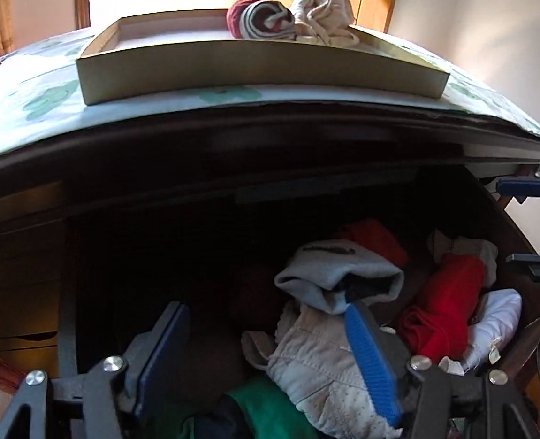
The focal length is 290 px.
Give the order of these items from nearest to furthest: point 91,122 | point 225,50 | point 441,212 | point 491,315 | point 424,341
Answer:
point 91,122
point 225,50
point 424,341
point 491,315
point 441,212

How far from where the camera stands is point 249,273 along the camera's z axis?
211 millimetres

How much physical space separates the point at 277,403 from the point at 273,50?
0.20 m

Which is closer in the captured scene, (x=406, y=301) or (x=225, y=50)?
(x=225, y=50)

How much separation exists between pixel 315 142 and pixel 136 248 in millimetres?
186

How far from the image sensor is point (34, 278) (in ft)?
0.66

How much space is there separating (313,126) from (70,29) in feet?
3.74

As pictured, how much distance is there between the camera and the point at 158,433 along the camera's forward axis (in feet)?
0.36

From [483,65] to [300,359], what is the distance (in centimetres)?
109.3

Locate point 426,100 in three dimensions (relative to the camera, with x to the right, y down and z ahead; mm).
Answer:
(131, -101, 200)

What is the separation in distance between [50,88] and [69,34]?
1.271ft

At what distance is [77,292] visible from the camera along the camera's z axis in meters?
0.13

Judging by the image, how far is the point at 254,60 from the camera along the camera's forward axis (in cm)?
14.7

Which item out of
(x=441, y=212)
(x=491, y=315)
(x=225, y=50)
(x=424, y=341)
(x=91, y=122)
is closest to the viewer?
(x=91, y=122)

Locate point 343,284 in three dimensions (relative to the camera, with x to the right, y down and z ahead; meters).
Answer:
(0.042, 0.037, 0.157)

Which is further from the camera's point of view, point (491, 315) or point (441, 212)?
point (441, 212)

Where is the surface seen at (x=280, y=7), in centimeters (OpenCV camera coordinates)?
(1.0, -18.9, 20.4)

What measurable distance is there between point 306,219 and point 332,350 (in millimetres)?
168

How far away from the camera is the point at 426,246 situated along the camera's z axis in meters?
0.30

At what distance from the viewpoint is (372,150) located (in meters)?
0.18

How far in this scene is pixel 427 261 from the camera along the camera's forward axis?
0.28 m

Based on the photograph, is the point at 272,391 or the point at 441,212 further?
the point at 441,212

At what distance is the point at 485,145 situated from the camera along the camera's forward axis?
0.23 m
